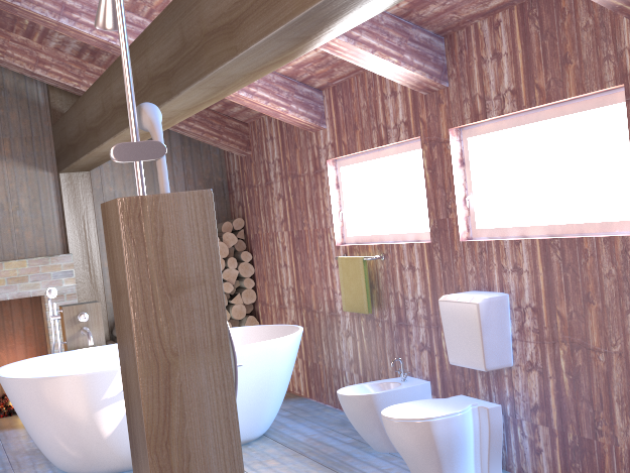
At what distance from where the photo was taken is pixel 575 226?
13.0 ft

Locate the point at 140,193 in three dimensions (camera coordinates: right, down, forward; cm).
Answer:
(-51, -13, 258)

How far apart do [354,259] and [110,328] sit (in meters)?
2.93

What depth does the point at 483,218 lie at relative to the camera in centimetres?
475

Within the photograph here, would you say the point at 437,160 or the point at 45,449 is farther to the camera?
the point at 45,449

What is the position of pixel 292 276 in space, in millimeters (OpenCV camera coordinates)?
(-173, 312, 6905)

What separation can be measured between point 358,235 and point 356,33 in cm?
179

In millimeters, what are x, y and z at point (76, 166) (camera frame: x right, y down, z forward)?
(-1887, -550, 6991)

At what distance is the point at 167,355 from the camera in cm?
231

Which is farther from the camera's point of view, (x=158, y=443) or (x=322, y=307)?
(x=322, y=307)

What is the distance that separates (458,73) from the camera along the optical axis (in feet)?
14.9

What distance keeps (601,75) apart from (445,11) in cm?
97

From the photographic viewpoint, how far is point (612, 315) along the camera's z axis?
146 inches

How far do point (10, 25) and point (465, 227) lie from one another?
386 cm

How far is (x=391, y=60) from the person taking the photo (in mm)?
4513

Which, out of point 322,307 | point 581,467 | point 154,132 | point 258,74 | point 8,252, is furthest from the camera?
point 8,252

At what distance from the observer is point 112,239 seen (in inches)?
94.4

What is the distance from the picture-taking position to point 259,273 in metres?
7.61

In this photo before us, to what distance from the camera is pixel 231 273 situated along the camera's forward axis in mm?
7620

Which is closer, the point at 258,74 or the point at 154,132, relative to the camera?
the point at 154,132

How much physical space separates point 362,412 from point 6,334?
4727 millimetres

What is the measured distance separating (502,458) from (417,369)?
857 millimetres

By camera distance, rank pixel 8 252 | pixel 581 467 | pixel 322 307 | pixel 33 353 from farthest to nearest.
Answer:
pixel 33 353, pixel 8 252, pixel 322 307, pixel 581 467
